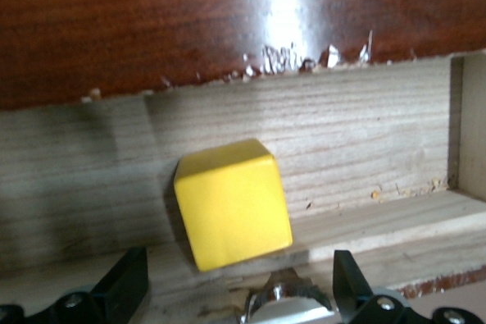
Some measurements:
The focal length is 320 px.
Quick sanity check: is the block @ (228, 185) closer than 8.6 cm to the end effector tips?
yes
